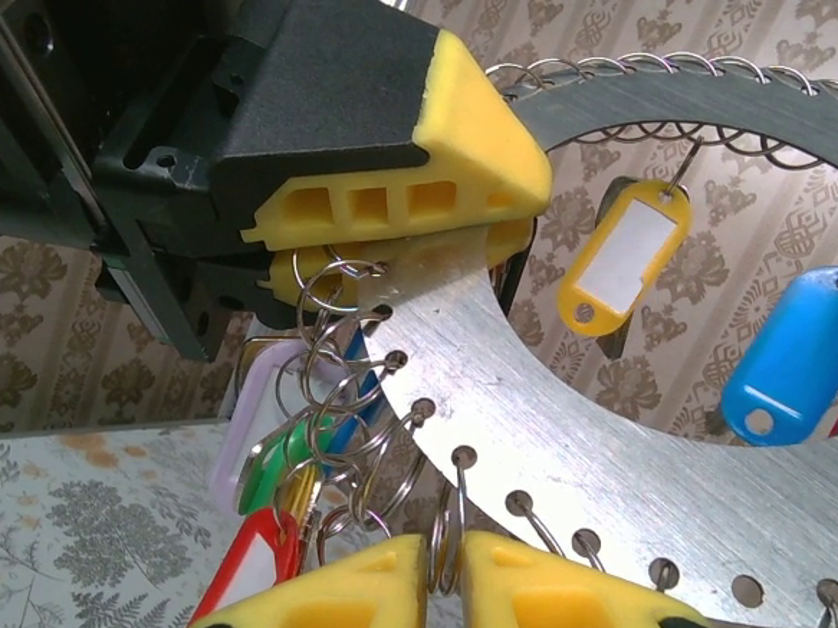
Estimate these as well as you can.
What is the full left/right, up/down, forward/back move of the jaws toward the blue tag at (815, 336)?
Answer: Move 89 mm to the right, 18 mm up and 50 mm forward.
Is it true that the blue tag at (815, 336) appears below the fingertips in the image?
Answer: No.
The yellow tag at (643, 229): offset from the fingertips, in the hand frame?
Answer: The fingertips need to go 54 mm to the right, 36 mm up and 79 mm forward.
